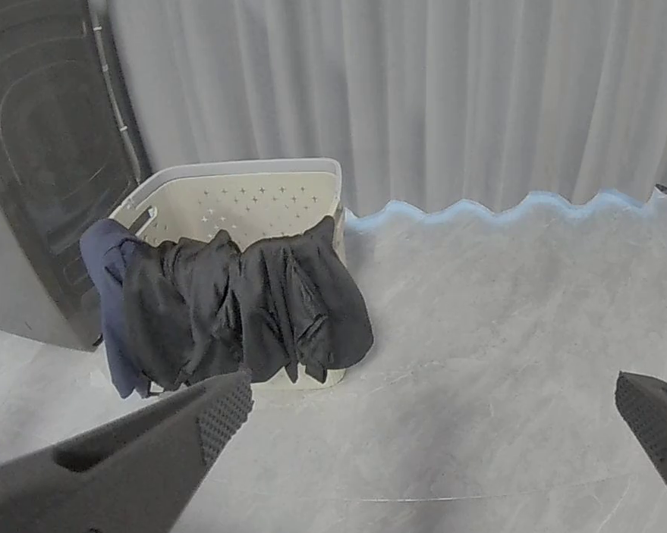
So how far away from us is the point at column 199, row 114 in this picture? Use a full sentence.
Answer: From where the picture was taken, the point at column 199, row 114 is about 1.09 m away.
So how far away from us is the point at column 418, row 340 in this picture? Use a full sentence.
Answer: From where the picture was taken, the point at column 418, row 340 is about 0.81 m away.
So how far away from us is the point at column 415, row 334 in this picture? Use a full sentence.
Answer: From where the picture was taken, the point at column 415, row 334 is about 0.82 m away.
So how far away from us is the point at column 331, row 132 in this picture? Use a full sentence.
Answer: From where the picture was taken, the point at column 331, row 132 is about 1.01 m away.
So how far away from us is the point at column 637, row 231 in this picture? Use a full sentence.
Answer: From where the picture was taken, the point at column 637, row 231 is about 0.92 m away.
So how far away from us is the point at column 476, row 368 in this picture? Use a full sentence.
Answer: From where the picture was taken, the point at column 476, row 368 is about 0.73 m away.
